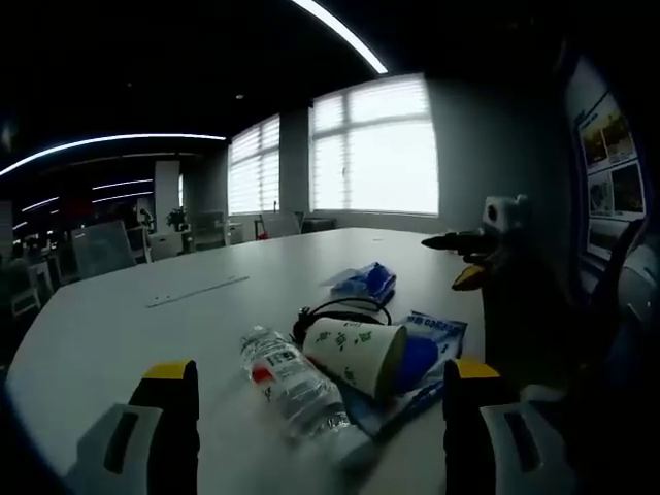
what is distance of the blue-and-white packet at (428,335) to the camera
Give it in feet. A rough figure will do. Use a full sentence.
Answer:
The distance between the camera and the blue-and-white packet at (428,335) comes out to 1 foot.
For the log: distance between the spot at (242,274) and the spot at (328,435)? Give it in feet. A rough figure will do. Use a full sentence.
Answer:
The spot at (328,435) lies at a distance from the spot at (242,274) of about 2 feet.
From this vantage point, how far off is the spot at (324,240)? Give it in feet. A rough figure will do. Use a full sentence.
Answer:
The distance between the lens and the spot at (324,240) is 4 feet.
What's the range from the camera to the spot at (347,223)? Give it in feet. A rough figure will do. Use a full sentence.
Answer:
The spot at (347,223) is at a depth of 10 feet.
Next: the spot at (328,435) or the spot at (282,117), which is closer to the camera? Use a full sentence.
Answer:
Of the spot at (328,435) and the spot at (282,117), nearest the camera position is the spot at (328,435).
